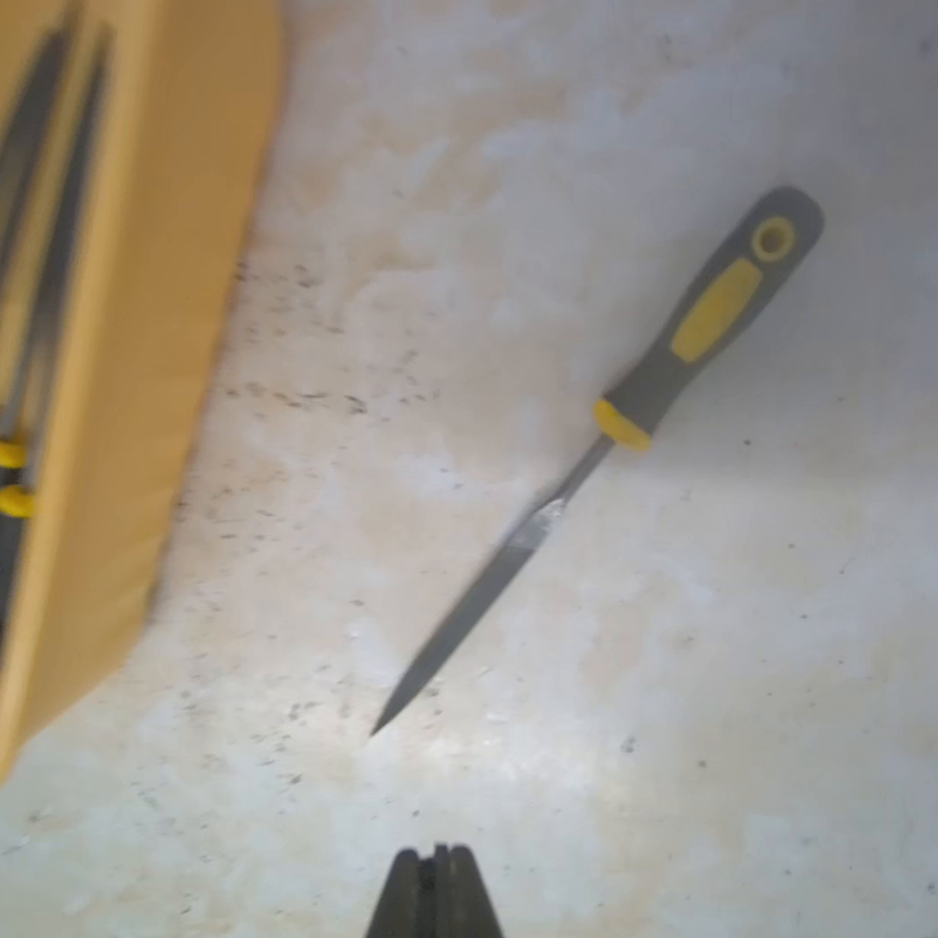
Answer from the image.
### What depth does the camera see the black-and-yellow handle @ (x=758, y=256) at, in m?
0.134

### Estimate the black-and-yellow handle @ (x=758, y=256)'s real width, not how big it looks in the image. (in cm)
1.5

